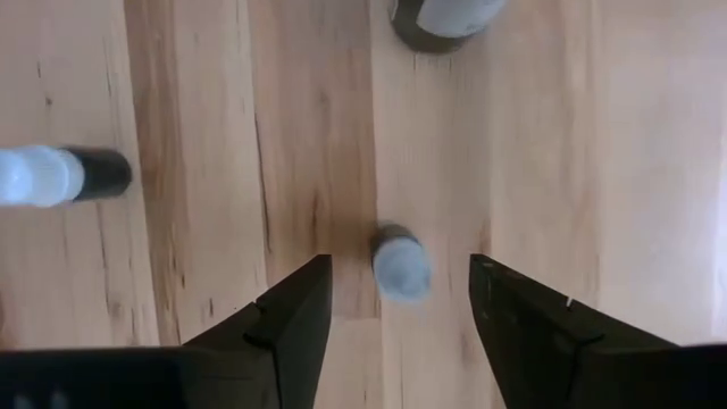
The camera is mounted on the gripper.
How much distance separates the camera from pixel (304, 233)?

About 5.5 inches

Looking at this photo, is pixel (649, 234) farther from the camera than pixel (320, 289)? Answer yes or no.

Yes

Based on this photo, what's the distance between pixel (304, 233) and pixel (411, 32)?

About 3.2 inches

